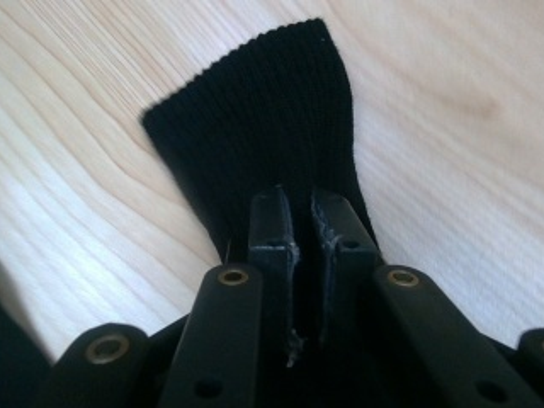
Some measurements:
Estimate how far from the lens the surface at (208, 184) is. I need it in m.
About 0.102 m from the camera.
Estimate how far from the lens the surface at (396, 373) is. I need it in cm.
It's about 6.1 cm away.
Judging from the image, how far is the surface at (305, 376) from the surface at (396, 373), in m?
Roughly 0.035 m.
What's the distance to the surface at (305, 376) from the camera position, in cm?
Roughly 9.0 cm from the viewpoint.
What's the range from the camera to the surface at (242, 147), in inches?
It's roughly 4.2 in from the lens.
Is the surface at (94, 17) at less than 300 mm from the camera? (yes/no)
yes
